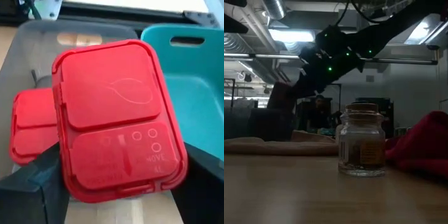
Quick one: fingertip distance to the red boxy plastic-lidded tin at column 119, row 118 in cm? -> 3.4
